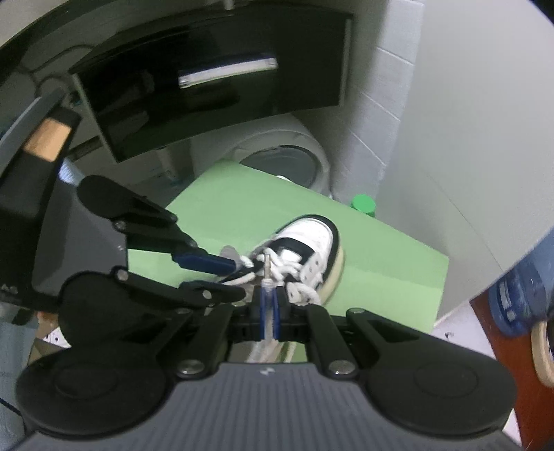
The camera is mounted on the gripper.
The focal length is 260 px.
The point at (361, 180): less than 32 cm from camera?
Options: Yes | No
Answer:
No
Which object has the greater depth, the point at (377, 56) or the point at (381, 374)?
Options: the point at (377, 56) | the point at (381, 374)
Answer:
the point at (377, 56)
I want to know how far the point at (94, 331) is from the camera.
Options: 21.5 cm | 9.8 cm
Answer:
9.8 cm
In this picture, how far from the camera is the point at (334, 103)?
Options: 46.0 cm | 28.8 cm
Answer:
46.0 cm
Answer this for the image: the point at (319, 152) closer to the camera than the point at (171, 269)?
Options: No | Yes
Answer:
No
What is the direct line distance between the point at (361, 180) and the point at (377, 56)?
Options: 114.5 cm | 55.9 cm | 27.3 cm
Answer:
27.3 cm
